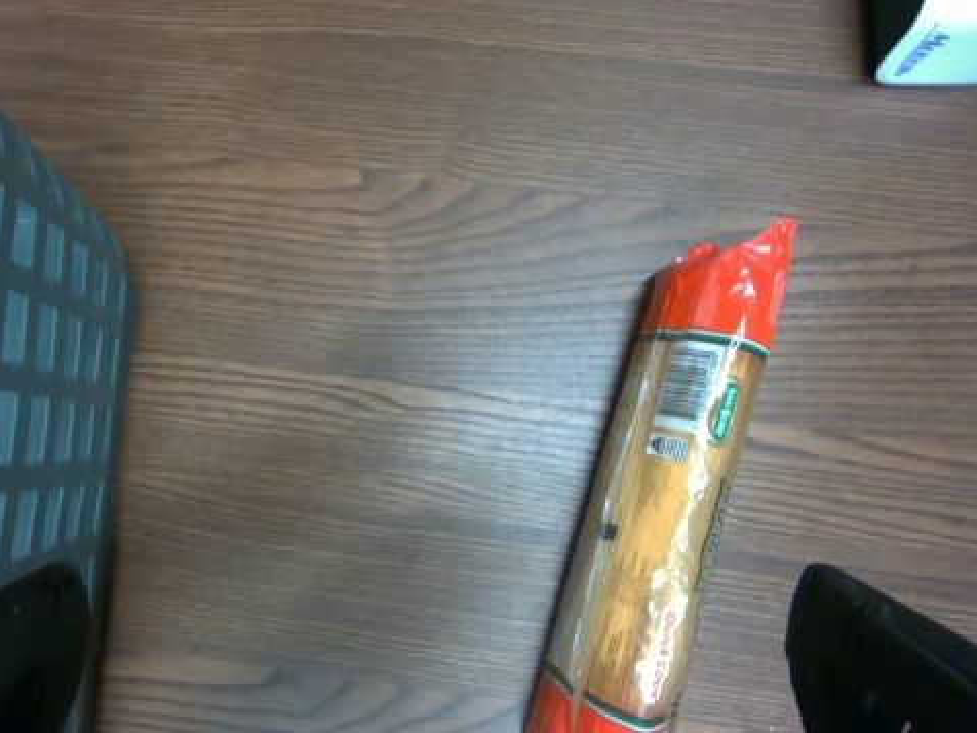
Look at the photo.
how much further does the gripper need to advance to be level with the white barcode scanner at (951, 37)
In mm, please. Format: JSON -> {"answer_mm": 324}
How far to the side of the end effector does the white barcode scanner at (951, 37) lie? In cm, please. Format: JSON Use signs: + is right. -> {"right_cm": 28.0}
